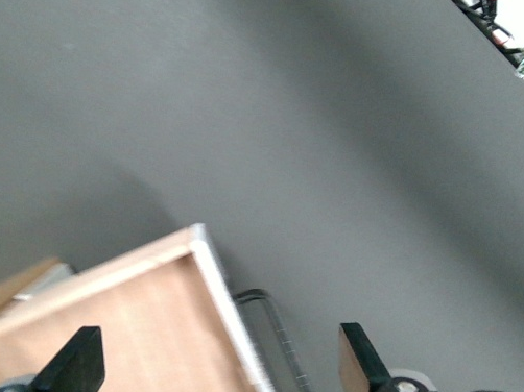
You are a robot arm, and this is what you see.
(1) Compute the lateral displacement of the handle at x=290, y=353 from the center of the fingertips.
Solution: Just about 6.7cm to the right.
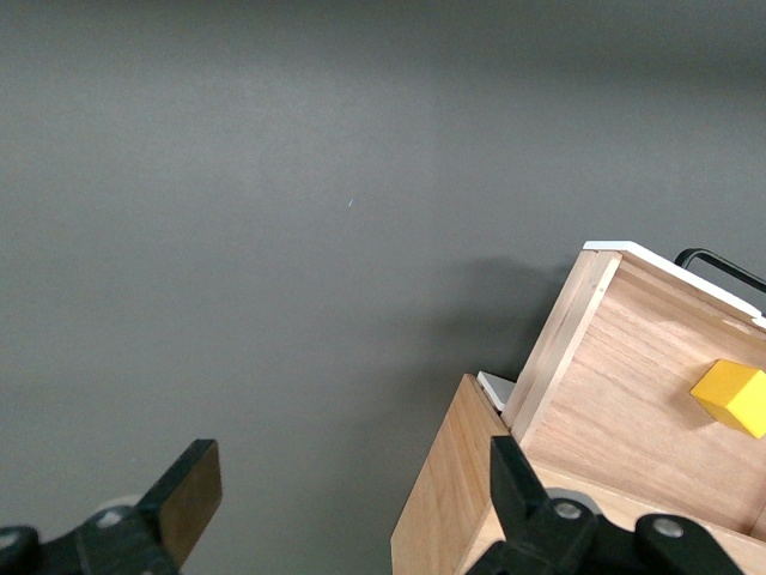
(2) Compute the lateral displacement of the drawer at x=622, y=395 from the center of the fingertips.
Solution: Just about 25.7cm to the right.
